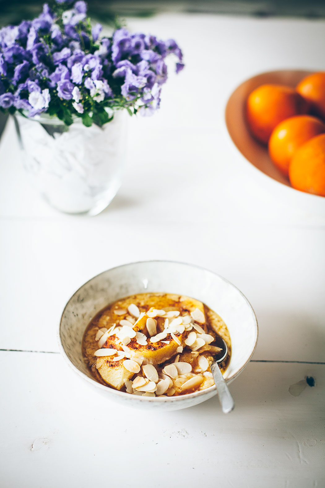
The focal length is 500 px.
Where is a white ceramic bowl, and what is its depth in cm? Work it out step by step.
Position in the image: (158, 283)
Edges: (61, 319), (255, 319)
Apparent size = 255 - 61 = 194 px
Actual size: about 16.7 cm
Depth = focal length * actual size / apparent size = 500 * 16.7 / 194 = 43.0 cm
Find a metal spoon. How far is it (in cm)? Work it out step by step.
Position in the image: (223, 385)
Edges: (223, 339), (226, 412)
Apparent size = sqrt((226 - 223)^2 + (412 - 339)^2) = 73 px
Actual size: about 5.0 cm
Depth = focal length * actual size / apparent size = 500 * 5.0 / 73 = 34.2 cm
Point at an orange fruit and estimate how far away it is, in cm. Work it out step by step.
Position in the image: (272, 108)
Edges: (248, 124), (296, 92)
Apparent size = sqrt((296 - 248)^2 + (124 - 92)^2) = 58 px
Actual size: about 7.8 cm
Depth = focal length * actual size / apparent size = 500 * 7.8 / 58 = 67.2 cm
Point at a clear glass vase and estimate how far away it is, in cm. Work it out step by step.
Position in the image: (73, 161)
Edges: (17, 134), (120, 181)
Apparent size = sqrt((120 - 17)^2 + (181 - 134)^2) = 113 px
Actual size: about 12.2 cm
Depth = focal length * actual size / apparent size = 500 * 12.2 / 113 = 54.0 cm
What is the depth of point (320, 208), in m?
0.56
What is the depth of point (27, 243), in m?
0.56
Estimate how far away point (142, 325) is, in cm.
40.3
